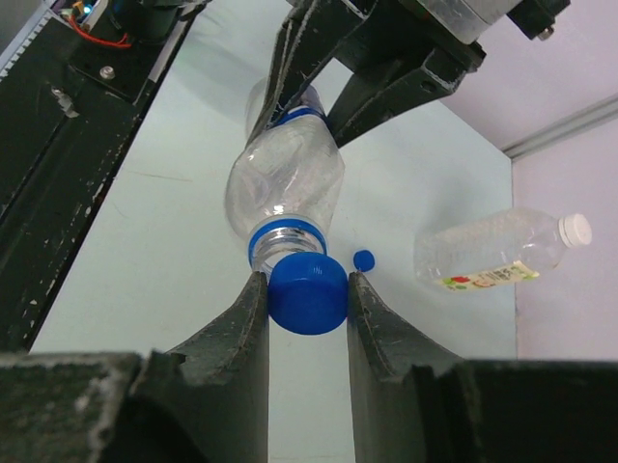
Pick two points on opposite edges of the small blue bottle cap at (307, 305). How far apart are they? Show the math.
Physical size ≈ 2.8 cm
Edges: (307, 253), (307, 334)
Size in pixels = 334 − 253 = 81 px
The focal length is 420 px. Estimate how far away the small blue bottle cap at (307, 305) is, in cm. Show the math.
Depth = focal length × physical size / size in pixels = 420 × 2.8 / 81 = 14.5 cm
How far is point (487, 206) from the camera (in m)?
0.820
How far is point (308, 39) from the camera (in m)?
0.192
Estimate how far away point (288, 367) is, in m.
0.475
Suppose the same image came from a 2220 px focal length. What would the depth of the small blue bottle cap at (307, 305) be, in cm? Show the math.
Depth = focal length × physical size / size in pixels = 2220 × 2.8 / 81 = 76.7 cm
